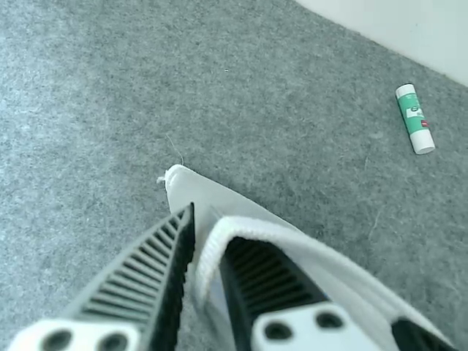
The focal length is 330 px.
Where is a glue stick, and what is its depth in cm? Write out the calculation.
Pixel: (414, 118)
Edge pixels: (403, 84), (425, 152)
Size in the image = sqrt((425 - 403)^2 + (152 - 84)^2) = 71 px
Real size: about 9.3 cm
Depth = focal length * real size / size in the image = 330 * 9.3 / 71 = 43.2 cm
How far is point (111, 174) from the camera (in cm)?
32.7
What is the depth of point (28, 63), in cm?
36.3
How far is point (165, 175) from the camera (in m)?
0.33
